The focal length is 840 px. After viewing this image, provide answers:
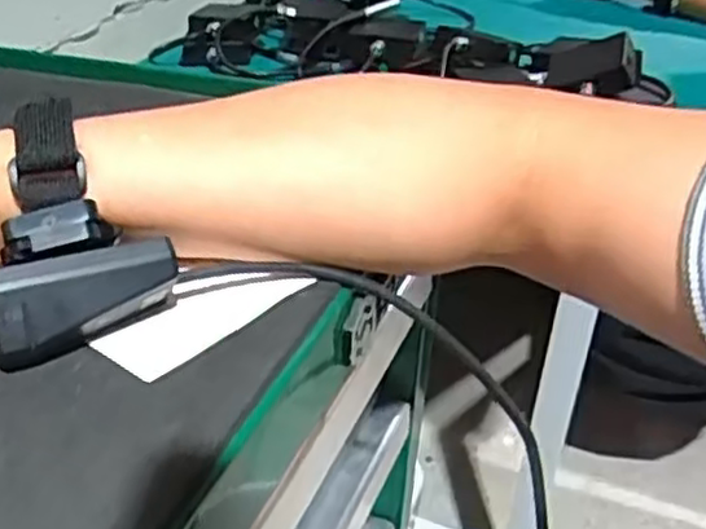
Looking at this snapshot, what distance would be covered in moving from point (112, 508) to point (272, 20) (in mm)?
837

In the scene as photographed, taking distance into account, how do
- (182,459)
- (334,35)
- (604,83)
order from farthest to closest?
(334,35) > (604,83) > (182,459)

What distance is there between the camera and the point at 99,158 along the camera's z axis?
30.4 centimetres

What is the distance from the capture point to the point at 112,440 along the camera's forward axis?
25.3 centimetres

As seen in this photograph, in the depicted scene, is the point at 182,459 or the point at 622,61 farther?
the point at 622,61

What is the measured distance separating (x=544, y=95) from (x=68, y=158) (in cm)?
19.1

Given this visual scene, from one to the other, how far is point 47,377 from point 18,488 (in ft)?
0.17

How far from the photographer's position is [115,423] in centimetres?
26.0

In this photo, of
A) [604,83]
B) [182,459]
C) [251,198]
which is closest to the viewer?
[182,459]

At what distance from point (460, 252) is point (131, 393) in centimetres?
14.6

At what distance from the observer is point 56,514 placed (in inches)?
9.02

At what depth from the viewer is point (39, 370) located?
11.08 inches

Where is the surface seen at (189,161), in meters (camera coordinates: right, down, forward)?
(-0.062, -0.039, 0.312)

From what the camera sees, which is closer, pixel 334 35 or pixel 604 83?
pixel 604 83

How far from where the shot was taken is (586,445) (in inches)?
59.32

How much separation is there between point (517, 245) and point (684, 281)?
0.07 metres

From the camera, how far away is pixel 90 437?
254mm

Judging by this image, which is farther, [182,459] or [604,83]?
[604,83]

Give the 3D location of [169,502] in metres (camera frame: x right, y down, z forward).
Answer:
(-0.054, 0.070, 0.236)

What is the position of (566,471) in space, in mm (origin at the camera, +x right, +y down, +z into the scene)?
(345, 346, 1459)

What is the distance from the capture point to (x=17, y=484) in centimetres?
23.6

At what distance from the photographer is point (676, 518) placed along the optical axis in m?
1.40

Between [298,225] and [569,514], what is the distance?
118.6 centimetres
